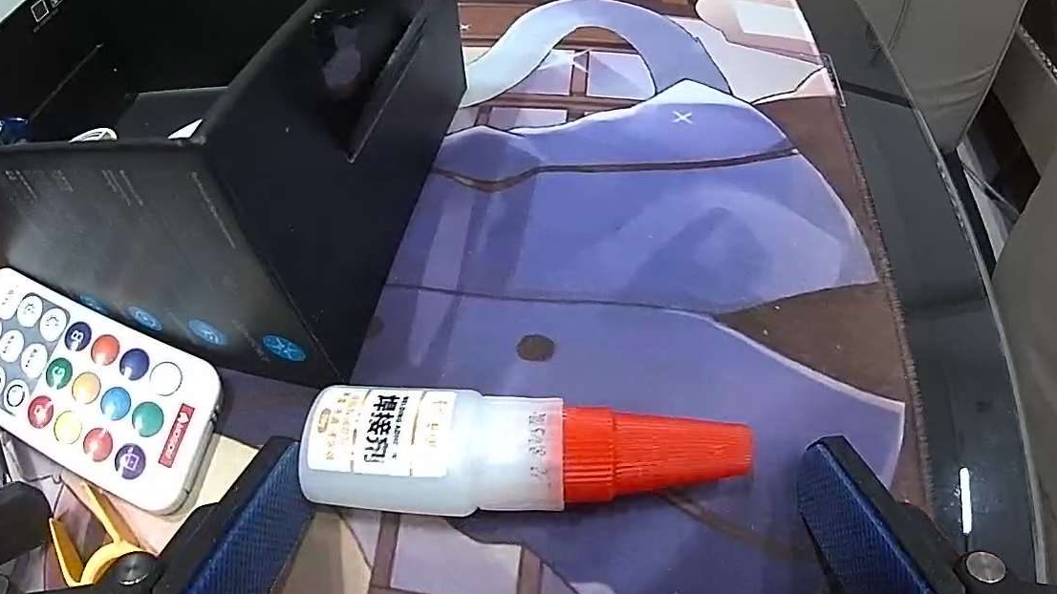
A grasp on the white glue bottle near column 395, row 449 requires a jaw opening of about 2.1 cm.
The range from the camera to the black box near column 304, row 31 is 8.9 cm.
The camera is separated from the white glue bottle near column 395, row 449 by 10.0 cm.
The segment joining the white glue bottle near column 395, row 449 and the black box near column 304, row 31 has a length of 7.6 cm.
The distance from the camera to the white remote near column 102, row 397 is 10.6 cm.
